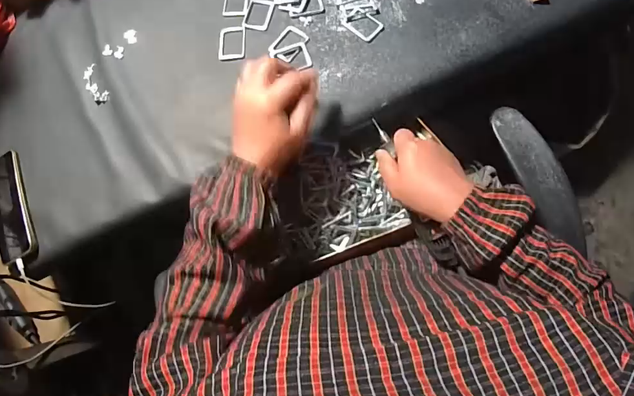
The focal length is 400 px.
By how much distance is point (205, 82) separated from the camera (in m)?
0.488

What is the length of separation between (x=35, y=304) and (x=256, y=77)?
671 mm

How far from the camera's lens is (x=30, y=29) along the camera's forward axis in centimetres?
49.8

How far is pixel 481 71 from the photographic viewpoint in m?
1.107

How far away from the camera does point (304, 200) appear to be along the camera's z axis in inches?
20.10

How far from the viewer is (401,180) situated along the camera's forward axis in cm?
41.7

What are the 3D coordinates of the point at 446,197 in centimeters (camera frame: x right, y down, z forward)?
(12.9, 0.2, 38.7)

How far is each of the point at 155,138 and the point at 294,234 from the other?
219mm

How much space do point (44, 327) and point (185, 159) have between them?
21.08 inches

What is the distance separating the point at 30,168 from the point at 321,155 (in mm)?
428

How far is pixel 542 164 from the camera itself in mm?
489

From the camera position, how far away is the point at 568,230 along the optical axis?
0.489 m

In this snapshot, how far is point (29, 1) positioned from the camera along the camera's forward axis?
18.73 inches

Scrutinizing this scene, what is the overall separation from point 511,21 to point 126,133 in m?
0.563

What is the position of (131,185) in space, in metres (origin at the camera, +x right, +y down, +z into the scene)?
(-0.237, -0.009, 0.472)

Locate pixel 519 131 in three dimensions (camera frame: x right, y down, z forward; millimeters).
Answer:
(281, -84, 496)

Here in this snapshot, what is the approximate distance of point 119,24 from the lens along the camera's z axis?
0.504 metres
